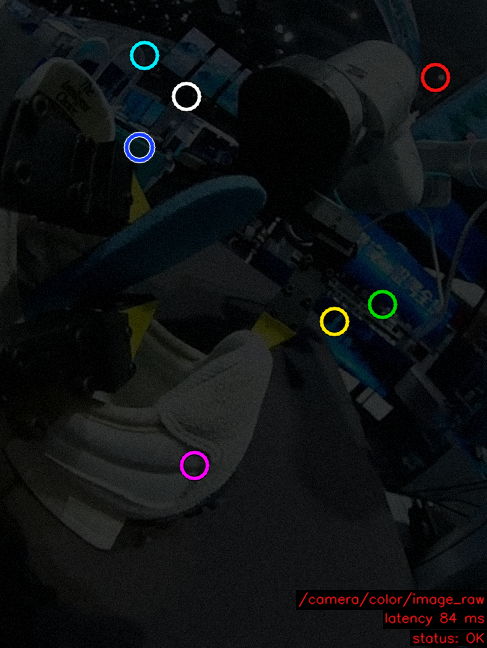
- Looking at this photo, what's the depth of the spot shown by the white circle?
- 4.44 m
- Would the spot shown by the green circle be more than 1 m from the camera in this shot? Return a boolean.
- true
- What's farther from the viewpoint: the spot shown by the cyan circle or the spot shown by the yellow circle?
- the spot shown by the cyan circle
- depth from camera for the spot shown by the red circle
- 2.34 m
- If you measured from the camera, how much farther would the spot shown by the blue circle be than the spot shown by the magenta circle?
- 0.35 m
